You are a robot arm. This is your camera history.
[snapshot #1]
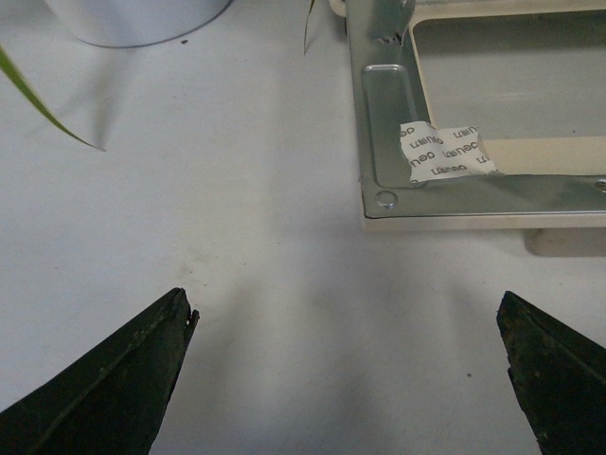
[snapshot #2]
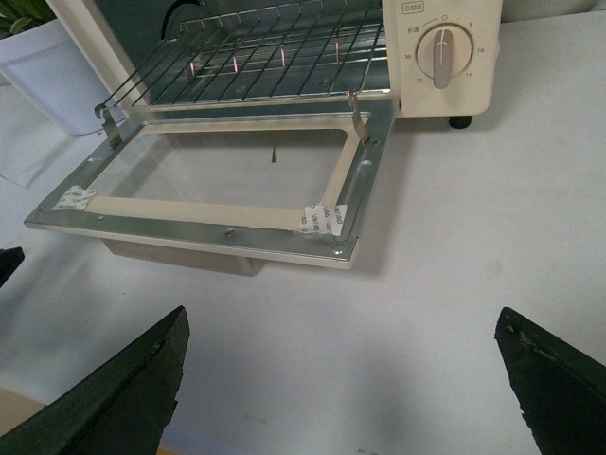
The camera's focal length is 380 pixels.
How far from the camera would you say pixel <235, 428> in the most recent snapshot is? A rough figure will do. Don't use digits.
two hundred five millimetres
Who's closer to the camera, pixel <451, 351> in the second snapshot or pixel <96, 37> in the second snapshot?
pixel <451, 351> in the second snapshot
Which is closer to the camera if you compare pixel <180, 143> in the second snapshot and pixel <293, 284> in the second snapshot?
pixel <293, 284> in the second snapshot
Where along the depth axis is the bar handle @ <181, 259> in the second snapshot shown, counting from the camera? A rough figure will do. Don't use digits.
two hundred ninety-one millimetres
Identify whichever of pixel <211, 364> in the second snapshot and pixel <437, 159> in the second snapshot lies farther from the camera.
pixel <437, 159> in the second snapshot
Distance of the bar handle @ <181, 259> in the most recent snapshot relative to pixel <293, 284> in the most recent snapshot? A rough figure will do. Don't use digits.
ninety-five millimetres
